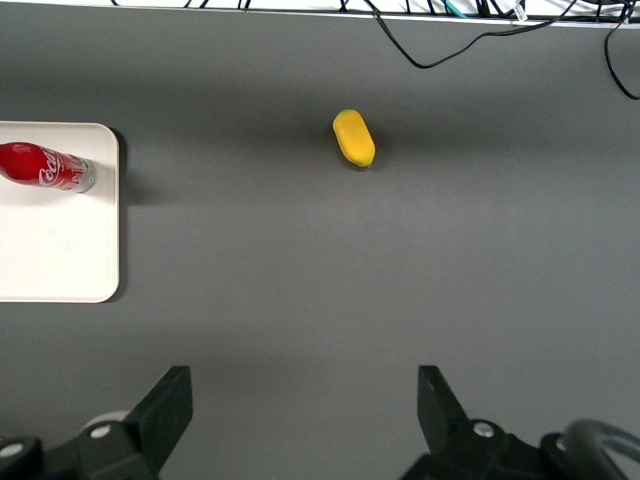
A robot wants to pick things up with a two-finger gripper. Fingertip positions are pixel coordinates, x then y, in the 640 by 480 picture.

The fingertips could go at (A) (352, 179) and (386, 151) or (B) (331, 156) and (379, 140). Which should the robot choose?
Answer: B

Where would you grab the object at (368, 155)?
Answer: [[333, 151], [371, 133]]

